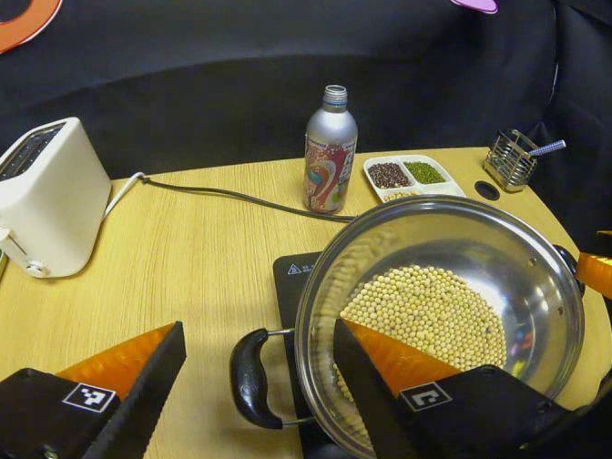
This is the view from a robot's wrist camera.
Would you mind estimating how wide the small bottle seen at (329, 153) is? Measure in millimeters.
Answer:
Roughly 57 mm
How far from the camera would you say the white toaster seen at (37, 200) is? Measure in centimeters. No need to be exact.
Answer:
Roughly 25 cm
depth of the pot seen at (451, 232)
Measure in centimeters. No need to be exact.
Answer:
Roughly 22 cm
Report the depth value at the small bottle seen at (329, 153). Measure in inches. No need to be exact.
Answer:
Roughly 13 in
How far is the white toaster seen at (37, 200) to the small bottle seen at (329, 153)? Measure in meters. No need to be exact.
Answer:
Roughly 0.34 m
